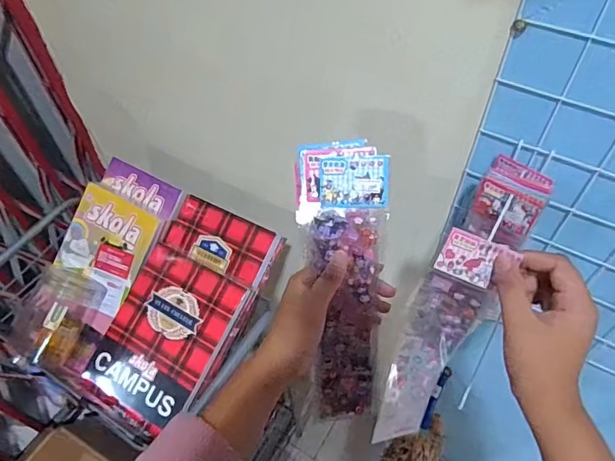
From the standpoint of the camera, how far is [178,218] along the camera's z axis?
803 millimetres

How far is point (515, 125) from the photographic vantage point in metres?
0.473

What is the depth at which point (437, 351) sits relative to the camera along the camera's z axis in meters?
0.490

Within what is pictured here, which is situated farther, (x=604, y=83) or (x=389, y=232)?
(x=389, y=232)

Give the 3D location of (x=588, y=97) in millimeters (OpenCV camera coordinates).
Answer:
(248, -117, 419)

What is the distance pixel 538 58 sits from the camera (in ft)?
1.378

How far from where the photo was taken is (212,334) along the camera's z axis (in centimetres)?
69.2

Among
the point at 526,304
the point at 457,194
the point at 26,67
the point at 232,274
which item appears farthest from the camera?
the point at 26,67

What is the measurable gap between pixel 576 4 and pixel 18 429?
5.626 ft

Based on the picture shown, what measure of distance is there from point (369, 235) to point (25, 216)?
90.7 cm

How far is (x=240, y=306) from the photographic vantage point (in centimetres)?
70.3

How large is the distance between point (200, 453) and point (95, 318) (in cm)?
49.0

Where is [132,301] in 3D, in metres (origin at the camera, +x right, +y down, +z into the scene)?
(-0.274, 0.112, 0.743)

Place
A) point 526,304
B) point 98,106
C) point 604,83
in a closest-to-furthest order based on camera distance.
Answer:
point 526,304 → point 604,83 → point 98,106

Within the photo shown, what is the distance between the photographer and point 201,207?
803 millimetres

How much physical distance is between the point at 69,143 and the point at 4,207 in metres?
0.190

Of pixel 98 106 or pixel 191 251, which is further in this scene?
pixel 98 106

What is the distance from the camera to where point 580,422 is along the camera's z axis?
1.161 feet

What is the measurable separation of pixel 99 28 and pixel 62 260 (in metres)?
0.467

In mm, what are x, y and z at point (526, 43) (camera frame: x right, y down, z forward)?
(192, -164, 417)

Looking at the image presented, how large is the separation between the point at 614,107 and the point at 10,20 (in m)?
0.949

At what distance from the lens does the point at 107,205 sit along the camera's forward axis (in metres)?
0.804
